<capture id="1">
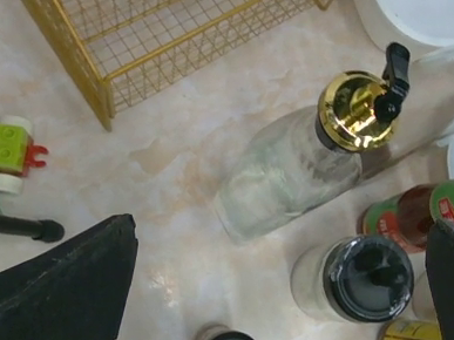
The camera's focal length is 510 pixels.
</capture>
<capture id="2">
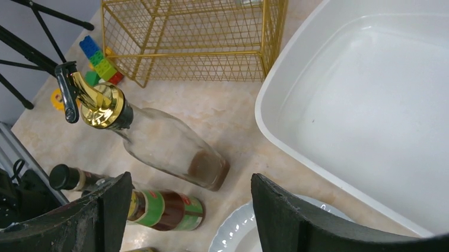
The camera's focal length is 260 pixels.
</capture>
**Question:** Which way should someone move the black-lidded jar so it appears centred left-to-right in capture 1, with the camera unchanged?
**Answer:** left

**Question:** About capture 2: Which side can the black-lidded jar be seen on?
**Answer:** left

